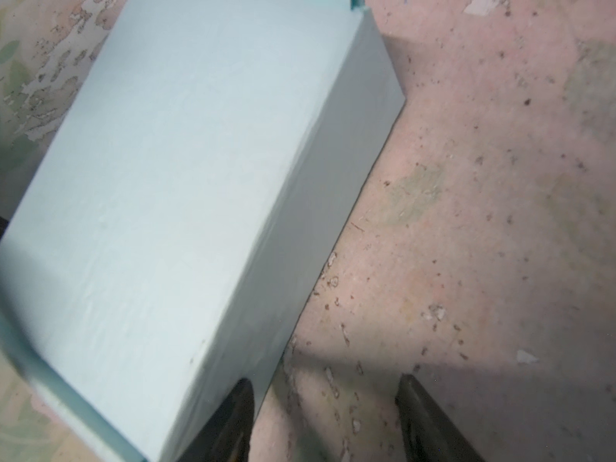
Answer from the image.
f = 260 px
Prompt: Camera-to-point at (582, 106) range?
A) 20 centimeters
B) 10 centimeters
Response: B

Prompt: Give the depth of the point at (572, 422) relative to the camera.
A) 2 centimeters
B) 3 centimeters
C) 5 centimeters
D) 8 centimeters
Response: D

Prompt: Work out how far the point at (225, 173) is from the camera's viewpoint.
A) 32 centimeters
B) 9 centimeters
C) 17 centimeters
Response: B

